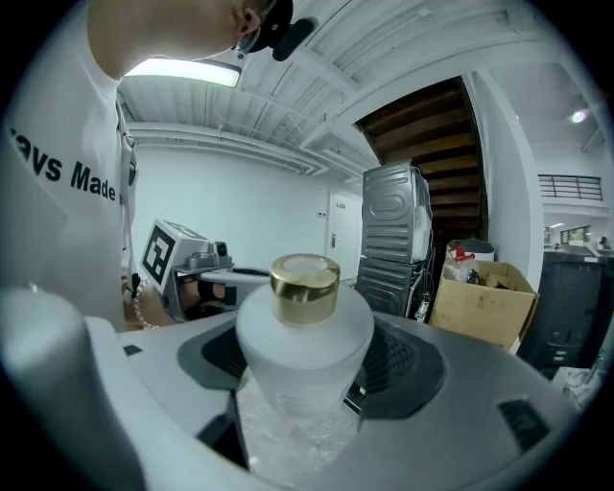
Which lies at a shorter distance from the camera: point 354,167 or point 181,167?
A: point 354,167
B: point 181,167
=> B
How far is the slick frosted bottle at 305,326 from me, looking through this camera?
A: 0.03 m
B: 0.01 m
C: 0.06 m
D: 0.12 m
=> C
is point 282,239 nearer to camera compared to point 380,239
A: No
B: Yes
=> A
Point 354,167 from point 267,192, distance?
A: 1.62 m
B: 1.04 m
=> A
